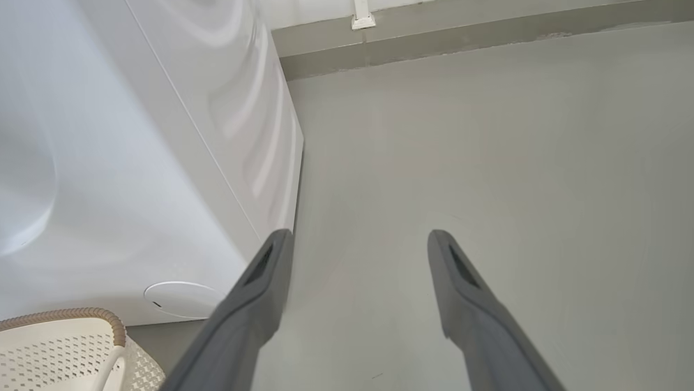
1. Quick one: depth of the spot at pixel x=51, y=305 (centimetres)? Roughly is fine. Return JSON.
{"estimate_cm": 44}
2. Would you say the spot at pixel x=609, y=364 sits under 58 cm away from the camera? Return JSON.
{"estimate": true}
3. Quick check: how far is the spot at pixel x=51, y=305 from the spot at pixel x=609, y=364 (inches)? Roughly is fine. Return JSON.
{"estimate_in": 27}
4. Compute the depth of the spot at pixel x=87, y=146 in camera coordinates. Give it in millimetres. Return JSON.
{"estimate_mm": 258}
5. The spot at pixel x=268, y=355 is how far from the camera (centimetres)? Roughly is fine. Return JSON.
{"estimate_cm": 45}
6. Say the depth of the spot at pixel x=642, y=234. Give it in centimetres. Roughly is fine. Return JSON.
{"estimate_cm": 46}
